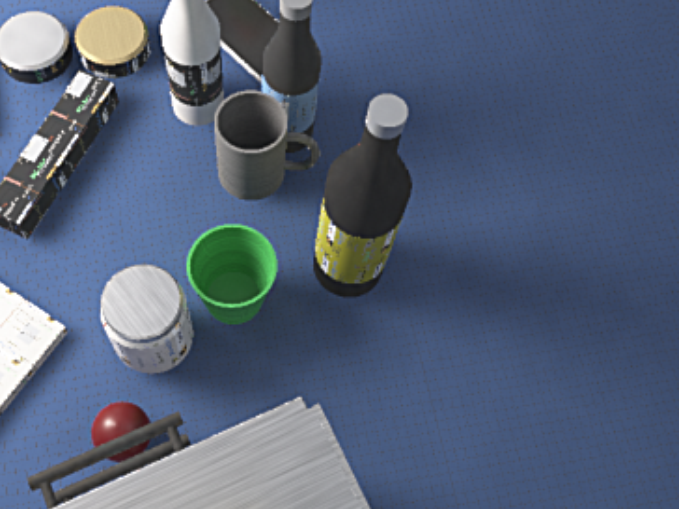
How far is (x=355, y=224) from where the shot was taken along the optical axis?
2.431 ft

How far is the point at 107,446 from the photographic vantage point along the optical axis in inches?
24.03

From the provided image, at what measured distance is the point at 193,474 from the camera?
0.57 meters

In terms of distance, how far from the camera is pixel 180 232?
913 mm

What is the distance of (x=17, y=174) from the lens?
87.9 cm

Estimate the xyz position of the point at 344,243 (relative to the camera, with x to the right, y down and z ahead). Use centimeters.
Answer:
(0.4, -1.0, 78.2)

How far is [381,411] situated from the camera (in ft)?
2.80

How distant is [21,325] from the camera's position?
836 mm

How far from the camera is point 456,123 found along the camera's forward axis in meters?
1.00
